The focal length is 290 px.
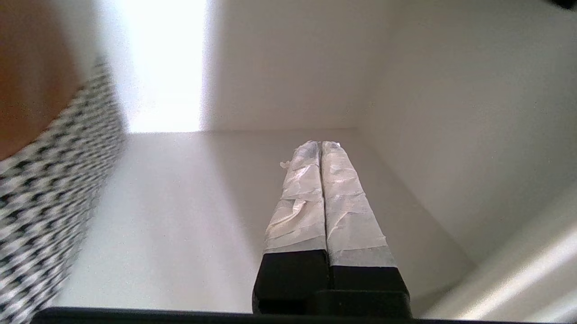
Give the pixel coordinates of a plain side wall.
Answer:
(473, 113)

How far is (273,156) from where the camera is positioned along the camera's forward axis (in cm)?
69.3

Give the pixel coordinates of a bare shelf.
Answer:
[180, 216]

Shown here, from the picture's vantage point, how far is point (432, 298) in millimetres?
502

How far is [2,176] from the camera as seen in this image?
0.899 feet

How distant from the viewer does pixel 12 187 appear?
0.28 m

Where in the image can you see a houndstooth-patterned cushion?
(50, 198)

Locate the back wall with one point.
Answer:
(279, 67)
